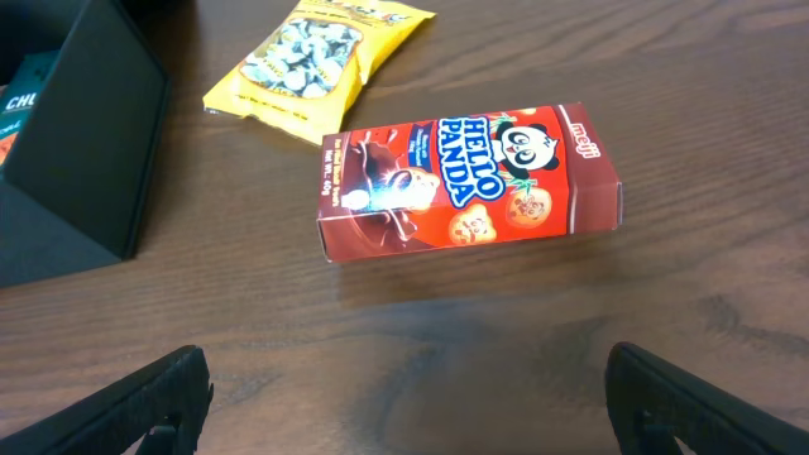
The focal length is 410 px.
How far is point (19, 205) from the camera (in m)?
0.19
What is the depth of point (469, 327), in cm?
19.7
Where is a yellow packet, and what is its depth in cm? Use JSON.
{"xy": [293, 86], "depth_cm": 27.9}
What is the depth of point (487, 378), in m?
0.18
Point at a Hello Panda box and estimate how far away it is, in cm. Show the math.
Position in the image: (493, 177)
Edge pixels: (320, 198), (612, 164)
Size in the image = √((612 − 320)² + (198 − 164)²) = 294 px
True size ≈ 13.7 cm
Distance = focal length × true size / size in the image = 410 × 13.7 / 294 = 19.1 cm
